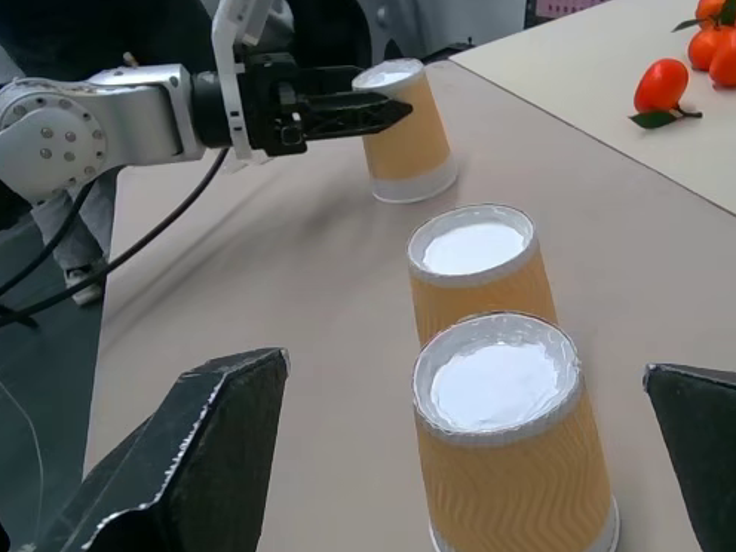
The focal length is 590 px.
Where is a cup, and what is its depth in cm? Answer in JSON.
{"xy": [523, 505], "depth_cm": 17.4}
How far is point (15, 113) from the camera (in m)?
0.34
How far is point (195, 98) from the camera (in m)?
0.38
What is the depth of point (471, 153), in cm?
49.3
